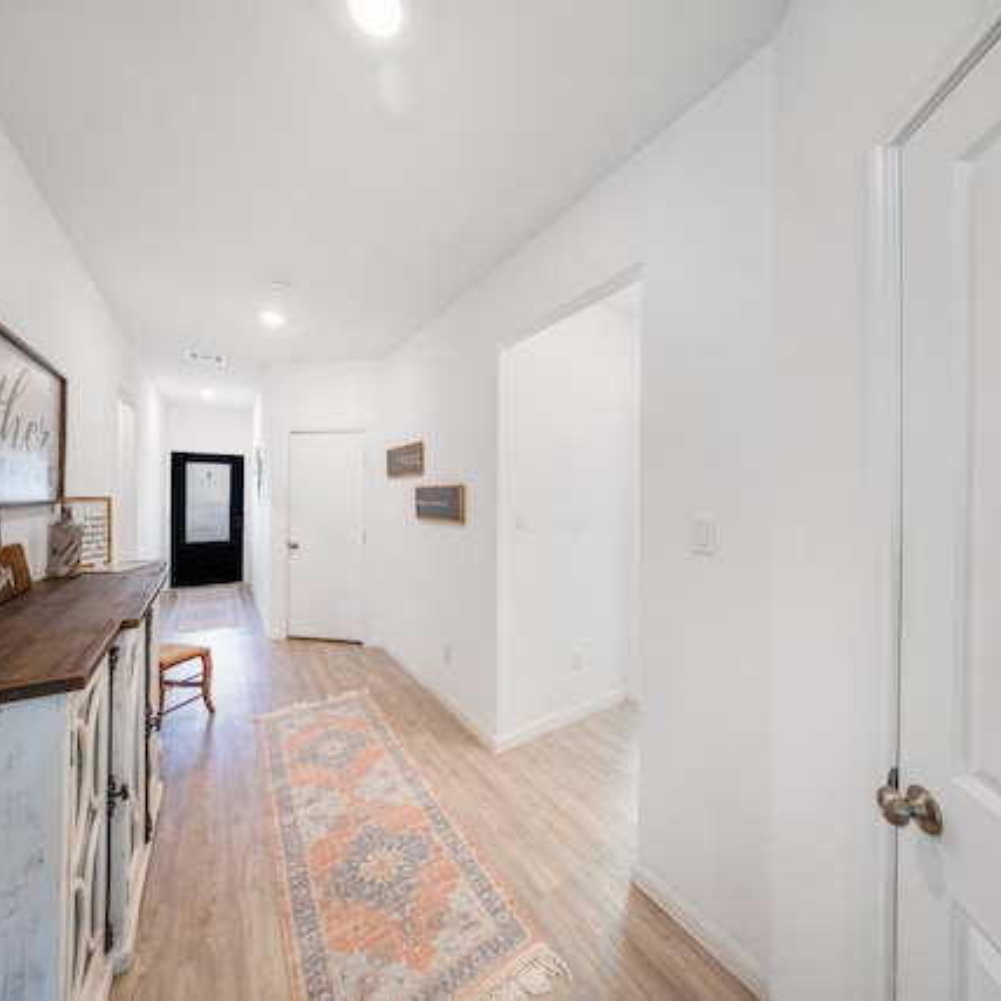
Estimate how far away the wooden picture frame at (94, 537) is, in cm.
235.7
